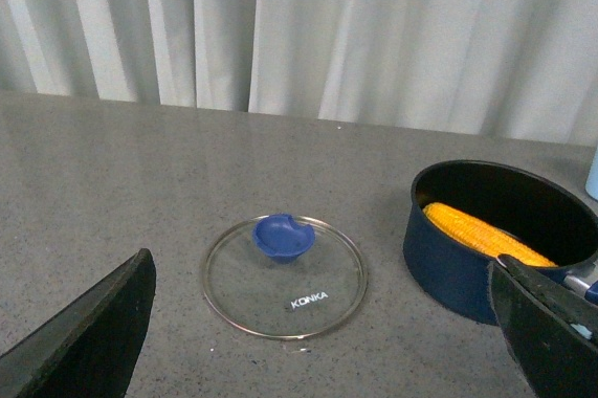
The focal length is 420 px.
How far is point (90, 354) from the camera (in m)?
0.073
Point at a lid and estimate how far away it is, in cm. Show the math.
Location: (286, 277)
Edge pixels: (201, 277), (368, 277)
Span in pixels = 368 - 201 = 167 px
Actual span ~ 16.8 cm
Depth = focal length * actual span / span in pixels = 420 * 16.8 / 167 = 42.3 cm
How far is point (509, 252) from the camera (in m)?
0.373
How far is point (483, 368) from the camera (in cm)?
34.1
